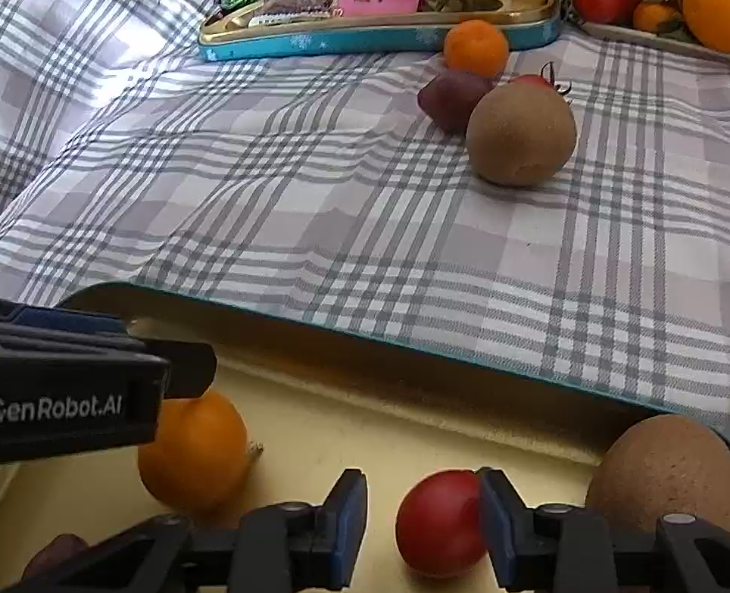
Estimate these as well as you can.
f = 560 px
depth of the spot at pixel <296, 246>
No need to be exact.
27 cm

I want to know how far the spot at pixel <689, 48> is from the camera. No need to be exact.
34 cm

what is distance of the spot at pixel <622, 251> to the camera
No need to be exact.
23 cm

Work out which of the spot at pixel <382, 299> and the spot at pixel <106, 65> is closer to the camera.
the spot at pixel <382, 299>

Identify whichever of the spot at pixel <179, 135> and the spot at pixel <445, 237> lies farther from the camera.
the spot at pixel <179, 135>

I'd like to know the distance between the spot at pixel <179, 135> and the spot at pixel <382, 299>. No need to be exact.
22 cm

